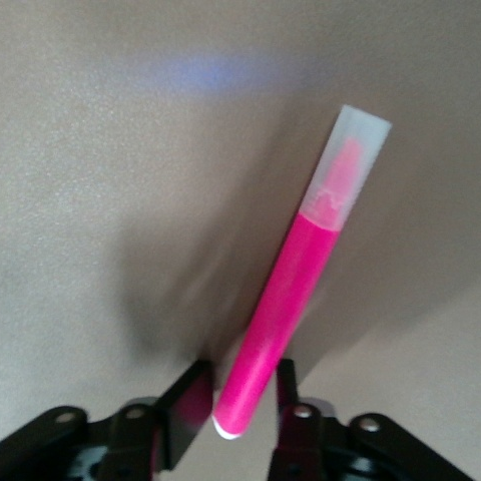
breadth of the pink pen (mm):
16
